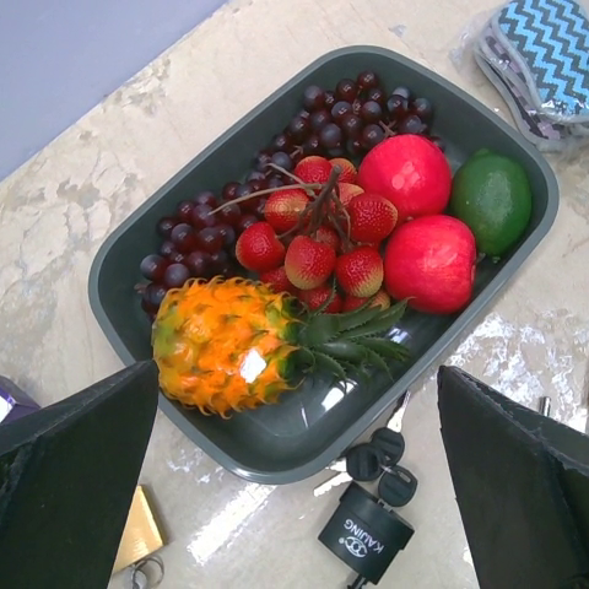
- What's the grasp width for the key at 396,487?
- Maybe 27 millimeters.
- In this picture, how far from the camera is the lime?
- About 378 millimeters.
